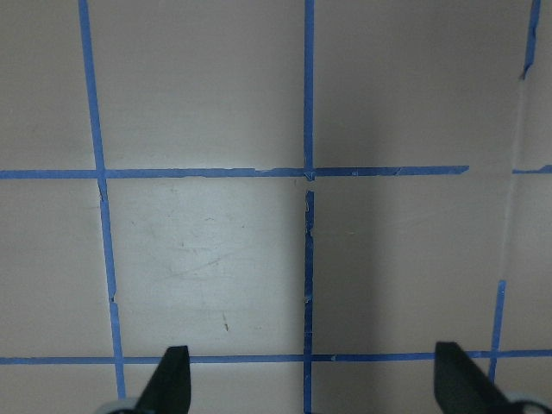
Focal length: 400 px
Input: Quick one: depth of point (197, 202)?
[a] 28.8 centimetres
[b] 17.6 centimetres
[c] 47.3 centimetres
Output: c
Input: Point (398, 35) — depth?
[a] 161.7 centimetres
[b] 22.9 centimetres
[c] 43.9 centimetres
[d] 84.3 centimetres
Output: c
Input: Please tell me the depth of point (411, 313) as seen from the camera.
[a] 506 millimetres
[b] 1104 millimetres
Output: a
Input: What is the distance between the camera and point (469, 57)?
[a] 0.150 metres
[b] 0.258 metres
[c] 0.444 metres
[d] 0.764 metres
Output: c
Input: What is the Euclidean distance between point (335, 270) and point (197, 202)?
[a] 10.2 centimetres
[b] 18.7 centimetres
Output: b
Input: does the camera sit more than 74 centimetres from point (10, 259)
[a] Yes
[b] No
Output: b
